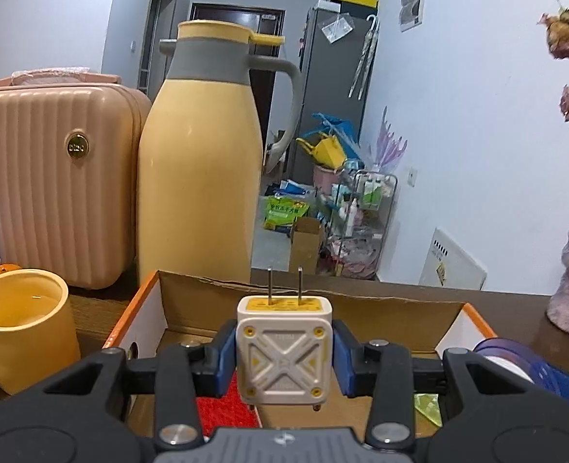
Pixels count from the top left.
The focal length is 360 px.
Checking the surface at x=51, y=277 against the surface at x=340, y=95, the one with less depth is the surface at x=51, y=277.
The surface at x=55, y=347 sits 235 millimeters from the camera.
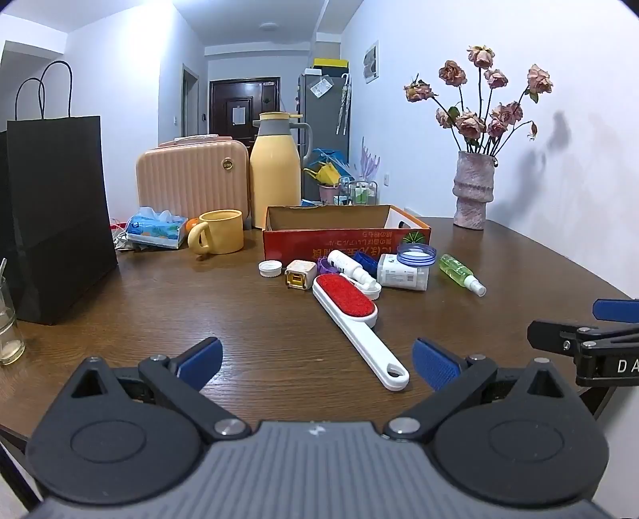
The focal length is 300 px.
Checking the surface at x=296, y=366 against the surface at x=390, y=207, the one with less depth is the surface at x=296, y=366.
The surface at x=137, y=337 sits 337 millimeters from the camera.
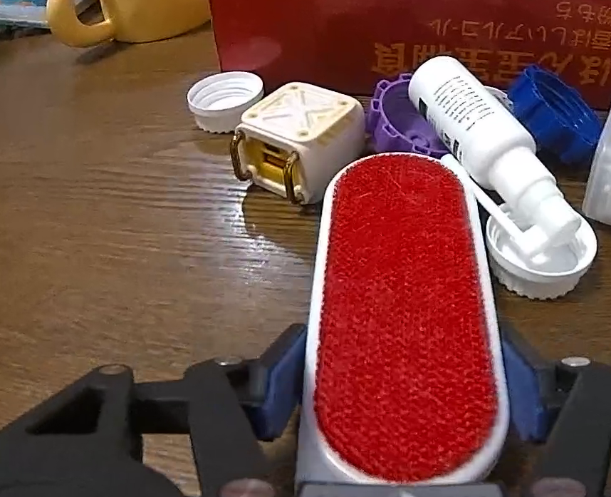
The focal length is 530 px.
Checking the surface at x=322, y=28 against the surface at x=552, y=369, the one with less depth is the surface at x=552, y=369.
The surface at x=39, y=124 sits 306 millimeters from the camera.
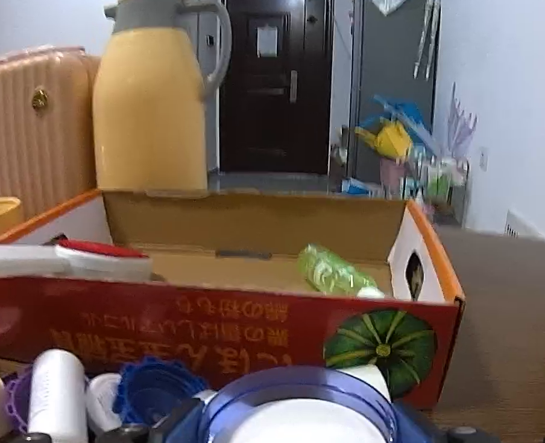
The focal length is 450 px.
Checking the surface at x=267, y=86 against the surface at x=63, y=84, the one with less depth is the surface at x=63, y=84.
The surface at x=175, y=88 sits 492 millimeters from the camera.
